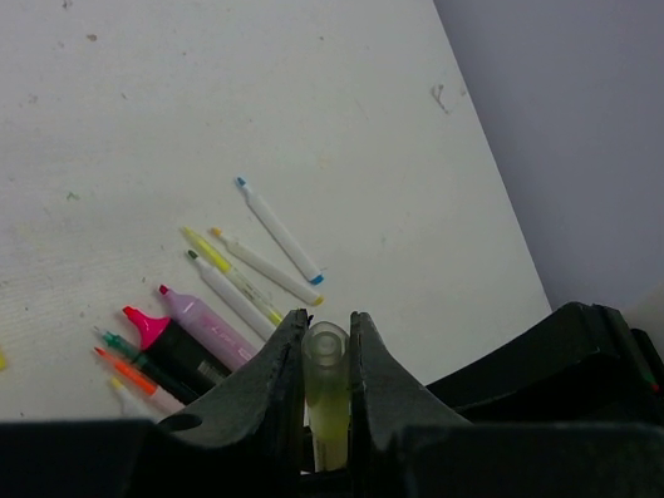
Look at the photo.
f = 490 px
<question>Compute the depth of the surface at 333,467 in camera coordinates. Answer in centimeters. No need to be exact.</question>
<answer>That's 16 cm.</answer>
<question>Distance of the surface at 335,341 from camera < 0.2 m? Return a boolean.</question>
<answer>true</answer>
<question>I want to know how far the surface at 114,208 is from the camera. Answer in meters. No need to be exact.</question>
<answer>0.34 m, roughly.</answer>
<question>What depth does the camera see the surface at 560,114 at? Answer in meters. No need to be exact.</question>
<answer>0.69 m from the camera.</answer>
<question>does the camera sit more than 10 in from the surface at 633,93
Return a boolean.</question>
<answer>true</answer>
